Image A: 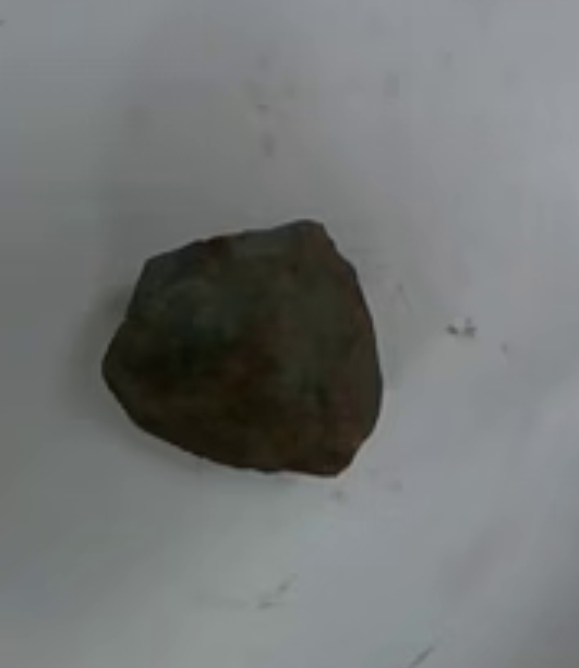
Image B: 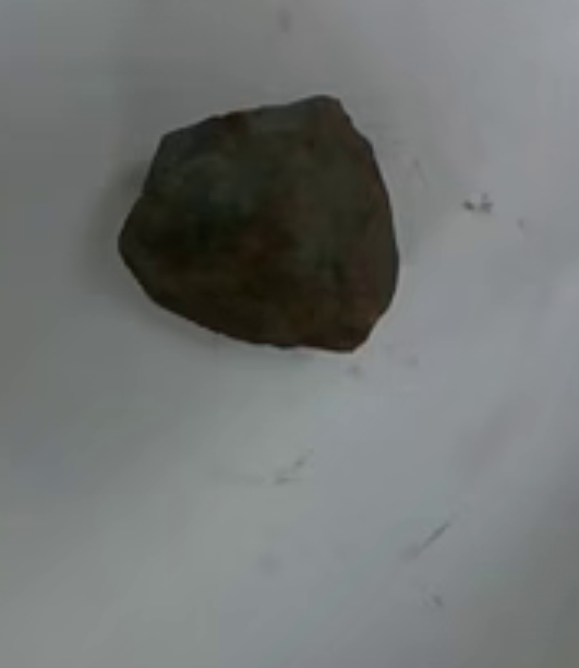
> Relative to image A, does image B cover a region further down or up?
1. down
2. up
1.
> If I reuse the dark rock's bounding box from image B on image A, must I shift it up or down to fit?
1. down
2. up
1.
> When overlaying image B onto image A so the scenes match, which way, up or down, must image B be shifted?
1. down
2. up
1.
